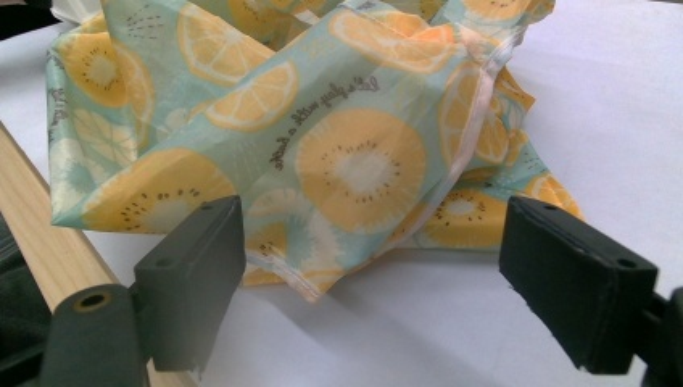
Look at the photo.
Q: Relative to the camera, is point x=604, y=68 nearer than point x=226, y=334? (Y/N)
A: N.
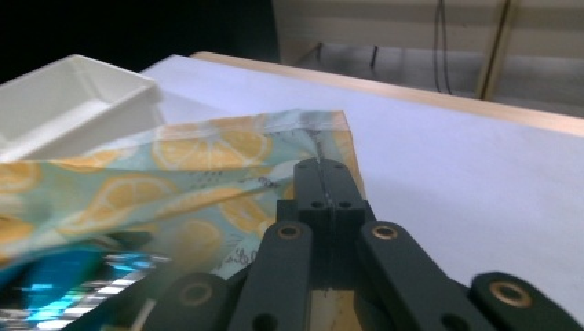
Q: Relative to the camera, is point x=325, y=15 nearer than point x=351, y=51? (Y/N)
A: Y.
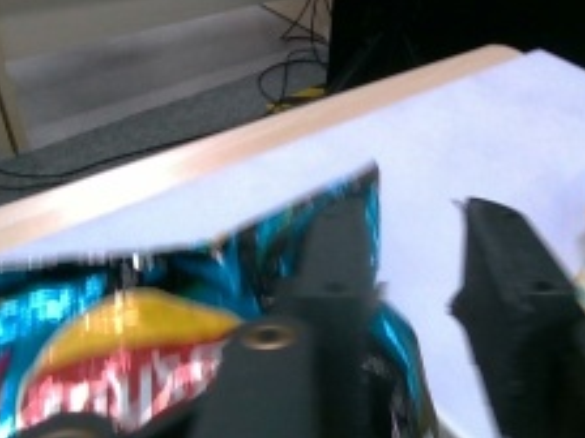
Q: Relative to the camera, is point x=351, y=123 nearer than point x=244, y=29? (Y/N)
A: Y.
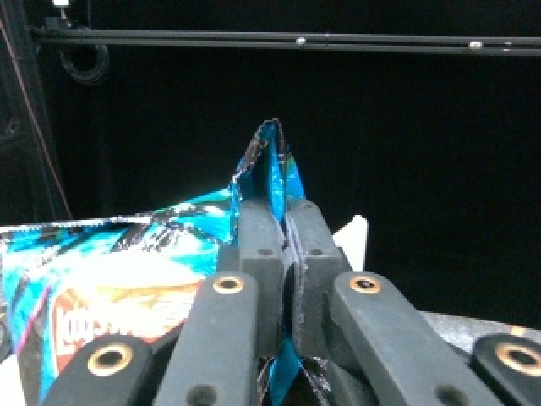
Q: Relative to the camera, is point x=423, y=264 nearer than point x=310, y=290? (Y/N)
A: N.
